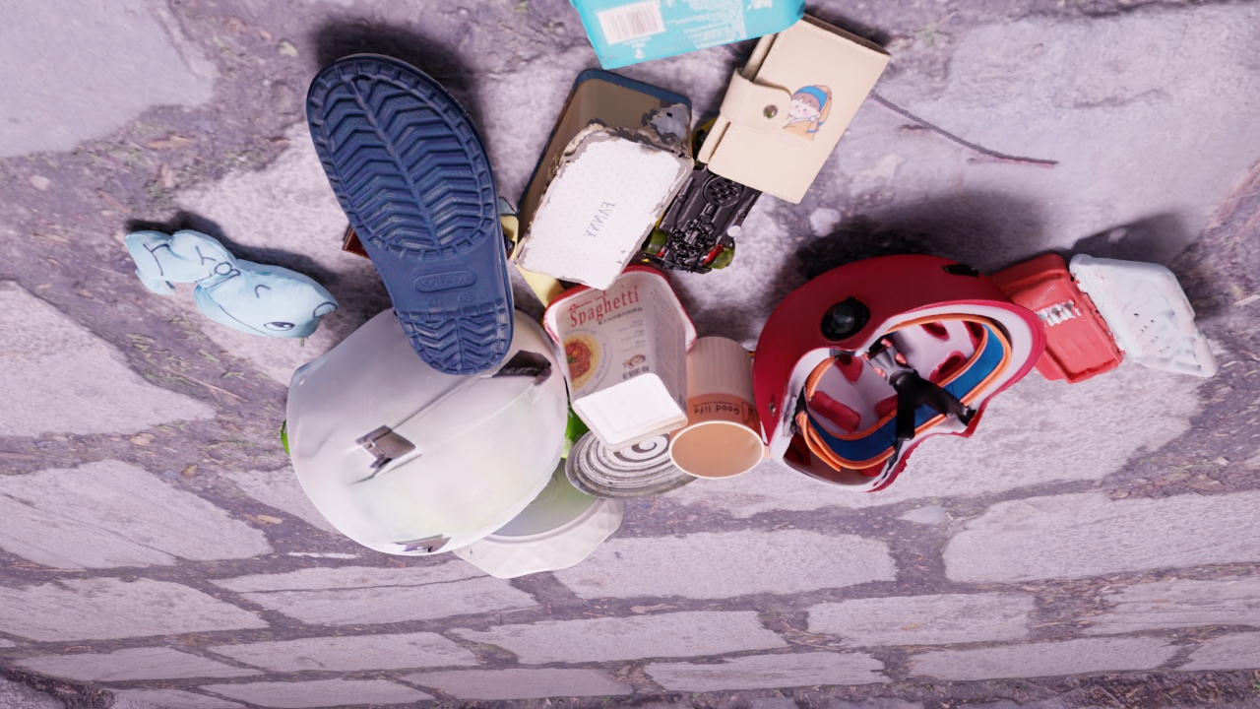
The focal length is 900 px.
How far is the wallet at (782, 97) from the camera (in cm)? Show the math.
Edges: (834, 25), (734, 181)
True size ≈ 12.0 cm
Size in the image = √((834 - 734)² + (181 - 25)²) = 185 px
Depth = focal length · true size / size in the image = 900 · 12.0 / 185 = 58.4 cm
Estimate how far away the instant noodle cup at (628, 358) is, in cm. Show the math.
Edges: (580, 286), (637, 443)
True size ≈ 14.3 cm
Size in the image = √((637 - 580)² + (443 - 286)²) = 167 px
Depth = focal length · true size / size in the image = 900 · 14.3 / 167 = 77.1 cm
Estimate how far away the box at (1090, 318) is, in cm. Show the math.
Edges: (991, 275), (1216, 369)
True size ≈ 21.6 cm
Size in the image = √((1216 - 991)² + (369 - 275)²) = 244 px
Depth = focal length · true size / size in the image = 900 · 21.6 / 244 = 79.7 cm
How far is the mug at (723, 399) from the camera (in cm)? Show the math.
Edges: (717, 336), (716, 478)
True size ≈ 13.0 cm
Size in the image = √((717 - 716)² + (478 - 336)²) = 142 px
Depth = focal length · true size / size in the image = 900 · 13.0 / 142 = 82.4 cm
